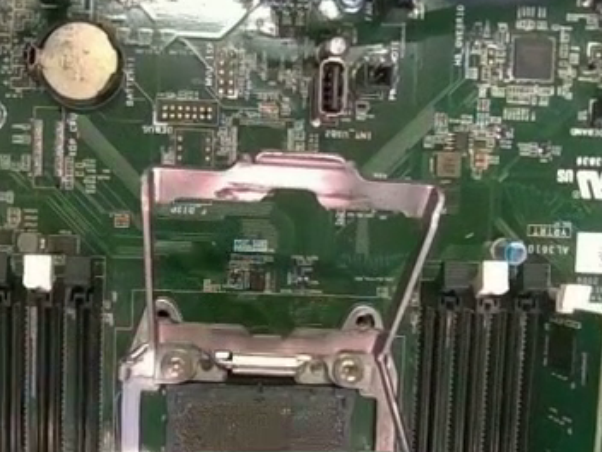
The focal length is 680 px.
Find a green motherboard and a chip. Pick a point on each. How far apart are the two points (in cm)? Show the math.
Green motherboard: pixel (573, 132), depth ≈ 19.1 cm
Chip: pixel (532, 50), depth ≈ 18.8 cm
Difference in the image plane ≈ 2.6 cm
Depth difference = 19.1 - 18.8 = 0.3 cm
Distance = sqrt(difference in the image plane^2 + depth difference^2) = sqrt(2.6^2 + 0.3^2) = 2.6 cm
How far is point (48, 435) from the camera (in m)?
0.187
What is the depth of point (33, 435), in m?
0.187
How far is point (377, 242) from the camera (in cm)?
19.0
